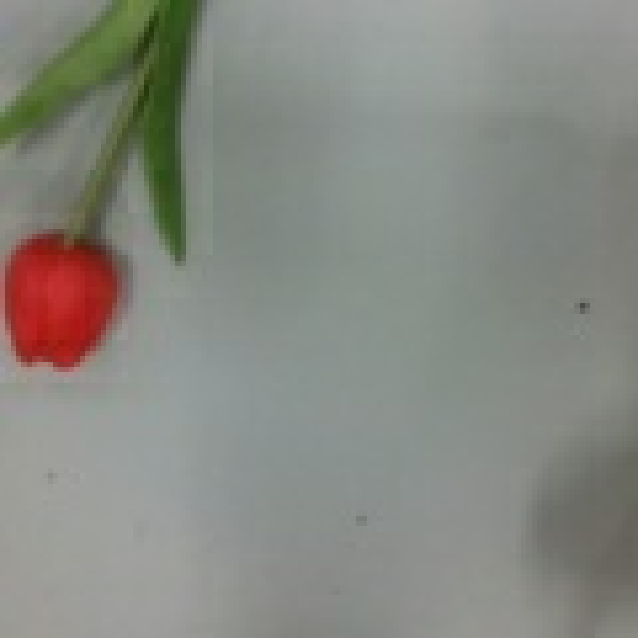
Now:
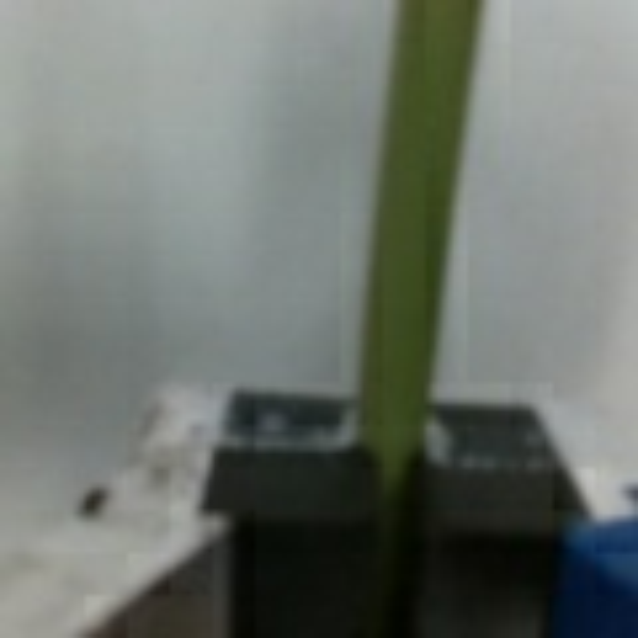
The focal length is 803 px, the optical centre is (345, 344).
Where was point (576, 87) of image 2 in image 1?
out of view
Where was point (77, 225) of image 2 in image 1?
out of view
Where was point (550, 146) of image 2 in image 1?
out of view
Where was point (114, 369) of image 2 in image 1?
out of view
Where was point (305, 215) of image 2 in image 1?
out of view
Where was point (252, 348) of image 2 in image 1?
out of view
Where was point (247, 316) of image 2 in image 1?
out of view
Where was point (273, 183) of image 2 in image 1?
out of view
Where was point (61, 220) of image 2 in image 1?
out of view
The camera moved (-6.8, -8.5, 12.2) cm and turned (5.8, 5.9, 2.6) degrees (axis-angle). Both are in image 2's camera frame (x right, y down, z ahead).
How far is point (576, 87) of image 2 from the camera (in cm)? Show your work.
In image 1: out of view, so can't triangulate
Depth by eye: about 11.9 cm
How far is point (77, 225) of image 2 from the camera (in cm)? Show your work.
In image 1: out of view, so can't triangulate
Depth by eye: about 11.6 cm
